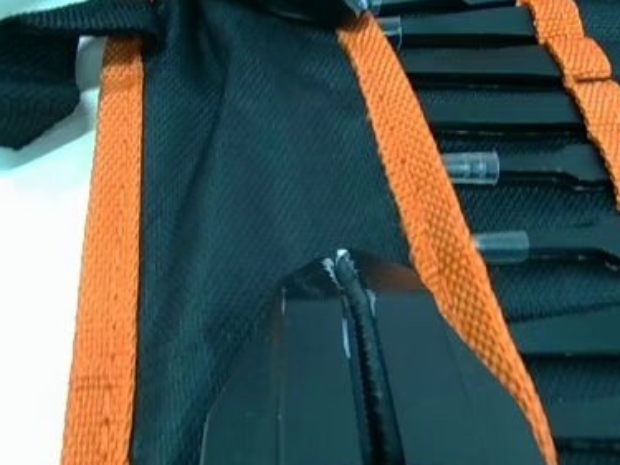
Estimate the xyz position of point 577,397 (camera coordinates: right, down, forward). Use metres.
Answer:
(0.038, 0.024, 0.094)

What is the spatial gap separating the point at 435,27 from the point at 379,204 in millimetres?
49

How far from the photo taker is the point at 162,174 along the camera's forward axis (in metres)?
0.116

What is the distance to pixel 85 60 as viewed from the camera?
0.143 m

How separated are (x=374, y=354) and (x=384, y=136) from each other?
0.195 ft

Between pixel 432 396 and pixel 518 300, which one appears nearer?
pixel 432 396

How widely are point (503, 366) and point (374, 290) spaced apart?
2.5cm

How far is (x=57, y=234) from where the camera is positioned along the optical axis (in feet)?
0.388

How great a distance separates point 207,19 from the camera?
0.141 metres

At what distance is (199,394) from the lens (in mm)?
88

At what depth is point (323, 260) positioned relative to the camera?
9.8cm

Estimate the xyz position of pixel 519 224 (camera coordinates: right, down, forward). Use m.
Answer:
(0.035, -0.001, 0.110)

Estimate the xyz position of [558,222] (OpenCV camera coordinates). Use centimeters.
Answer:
(4.2, -0.2, 11.1)

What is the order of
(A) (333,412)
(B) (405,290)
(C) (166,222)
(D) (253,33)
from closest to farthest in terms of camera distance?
(A) (333,412), (B) (405,290), (C) (166,222), (D) (253,33)

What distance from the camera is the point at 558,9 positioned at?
0.461ft

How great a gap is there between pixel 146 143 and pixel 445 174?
0.055 meters

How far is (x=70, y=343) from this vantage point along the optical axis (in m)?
0.105

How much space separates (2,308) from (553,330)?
9.1 cm

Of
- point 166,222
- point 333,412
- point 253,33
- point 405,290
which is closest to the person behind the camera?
point 333,412

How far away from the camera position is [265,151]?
11.8 centimetres

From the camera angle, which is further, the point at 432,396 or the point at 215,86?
the point at 215,86

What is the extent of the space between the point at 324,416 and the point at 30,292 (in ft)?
0.235

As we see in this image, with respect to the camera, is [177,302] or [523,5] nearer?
[177,302]
